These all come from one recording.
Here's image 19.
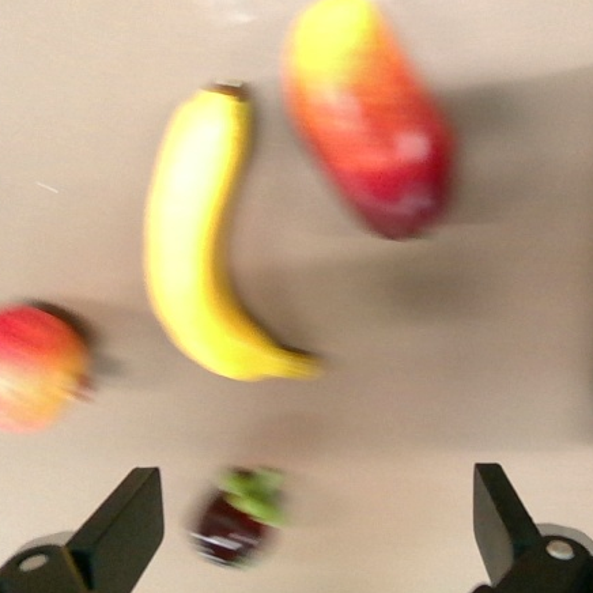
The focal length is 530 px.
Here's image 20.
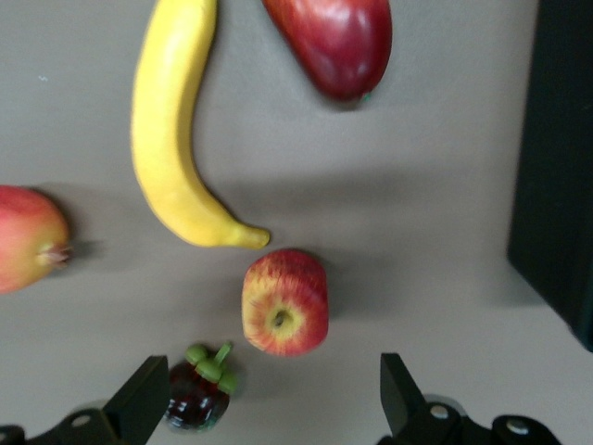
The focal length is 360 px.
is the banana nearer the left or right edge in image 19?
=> left
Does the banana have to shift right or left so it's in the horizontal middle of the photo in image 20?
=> right
